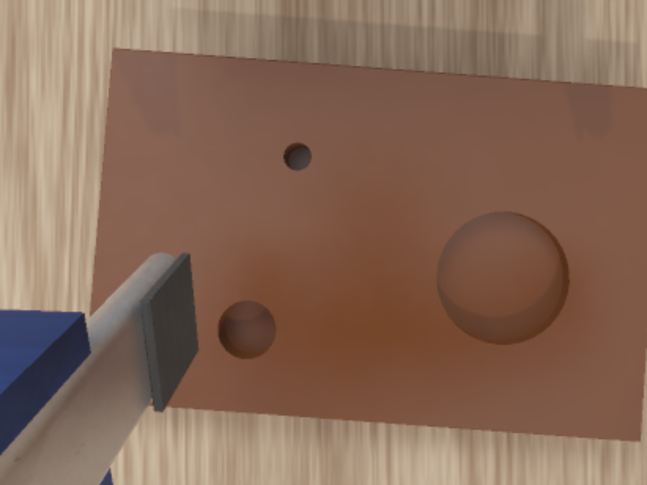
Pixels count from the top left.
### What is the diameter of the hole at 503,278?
3.2 cm

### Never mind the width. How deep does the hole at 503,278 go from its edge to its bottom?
0.5 cm

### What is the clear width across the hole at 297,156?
0.7 cm

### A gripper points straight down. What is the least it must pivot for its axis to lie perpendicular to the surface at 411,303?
0 degrees

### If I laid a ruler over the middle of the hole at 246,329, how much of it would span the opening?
1.4 cm

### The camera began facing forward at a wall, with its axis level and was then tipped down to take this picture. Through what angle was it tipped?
84 degrees

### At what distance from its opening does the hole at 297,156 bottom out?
0.9 cm

